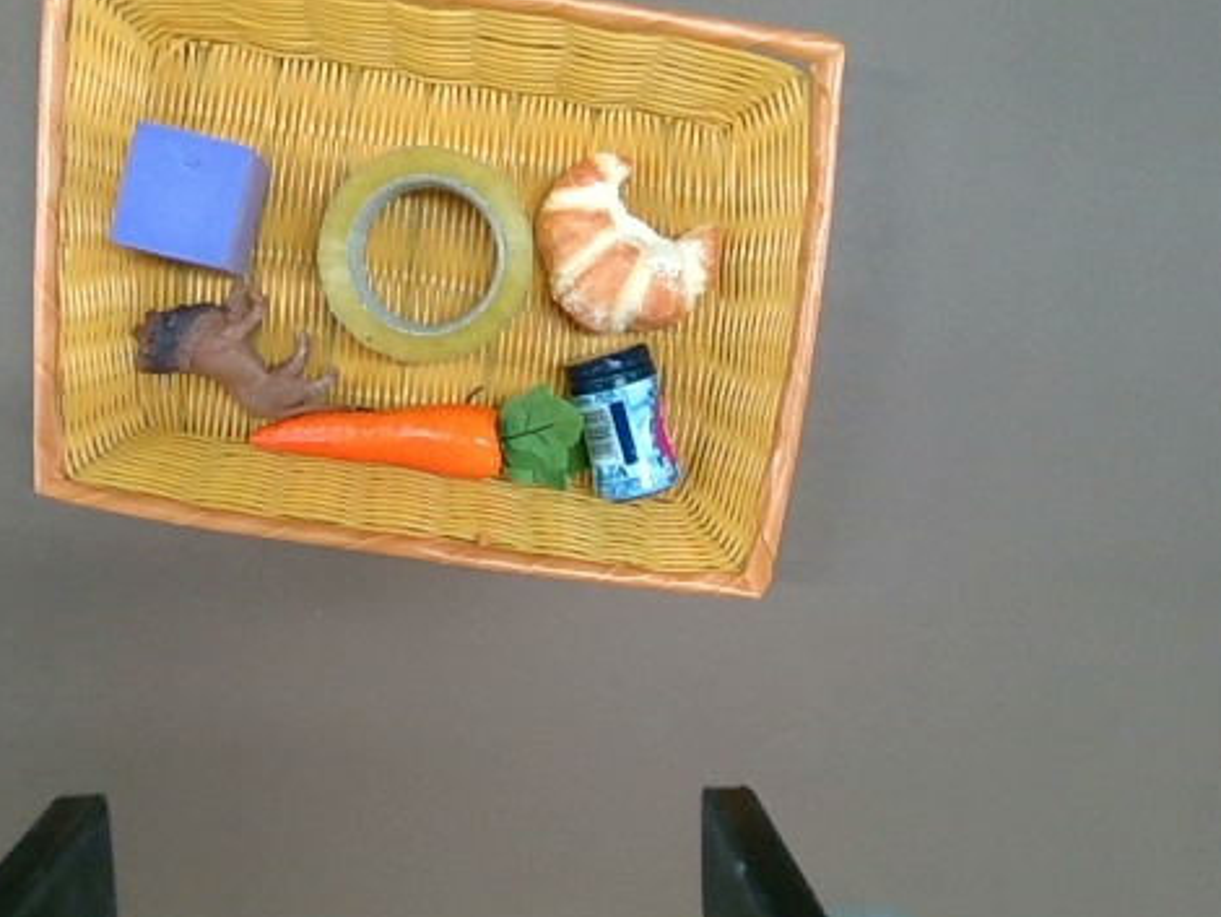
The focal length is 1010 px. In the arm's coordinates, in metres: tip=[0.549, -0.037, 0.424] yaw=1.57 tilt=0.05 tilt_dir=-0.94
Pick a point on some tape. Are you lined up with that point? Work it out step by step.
Tape: pixel (409, 170)
Where the gripper would land: (478, 445)
Offset right in the picture ~ -0.035 m
Offset up in the picture ~ 0.147 m
Picture right, in the arm's axes = (cos(yaw), sin(yaw)) = (cos(1.57), sin(1.57)) = (0.001, 1.000)
Picture up, in the arm's axes = (-sin(yaw), cos(yaw)) = (-1.000, 0.001)
Move = offset right * picture right + offset up * picture up = -0.035 * (0.001, 1.000) + 0.147 * (-1.000, 0.001) = (-0.147, -0.035) m
Goal = tip + move = (0.549, -0.037) + (-0.147, -0.035) = (0.402, -0.072) m
Distance to move = sqrt((-0.147)**2 + (-0.035)**2) = 0.151 m
Lined up (within 0.02 m)? 0.151 >= 0.02, so no
